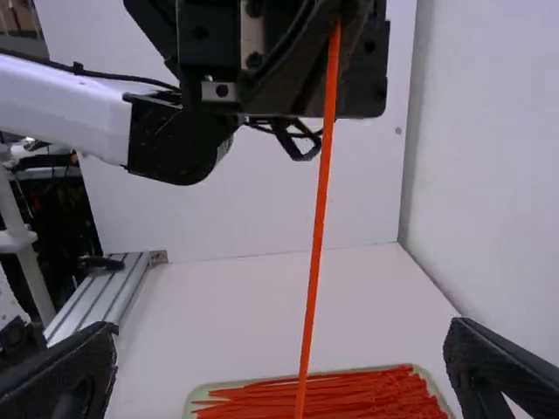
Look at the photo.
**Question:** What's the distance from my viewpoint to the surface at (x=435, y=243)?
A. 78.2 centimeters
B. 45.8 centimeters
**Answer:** A

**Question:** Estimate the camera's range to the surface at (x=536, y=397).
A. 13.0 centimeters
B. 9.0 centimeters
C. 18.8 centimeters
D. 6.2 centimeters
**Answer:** D

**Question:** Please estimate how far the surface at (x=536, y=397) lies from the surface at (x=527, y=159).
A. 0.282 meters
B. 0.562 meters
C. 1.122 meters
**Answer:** B

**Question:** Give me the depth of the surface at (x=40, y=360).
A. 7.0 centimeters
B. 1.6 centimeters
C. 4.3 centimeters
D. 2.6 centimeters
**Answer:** A

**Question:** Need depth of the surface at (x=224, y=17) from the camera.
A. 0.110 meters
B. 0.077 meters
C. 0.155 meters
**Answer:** C

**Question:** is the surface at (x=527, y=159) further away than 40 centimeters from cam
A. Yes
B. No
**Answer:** A

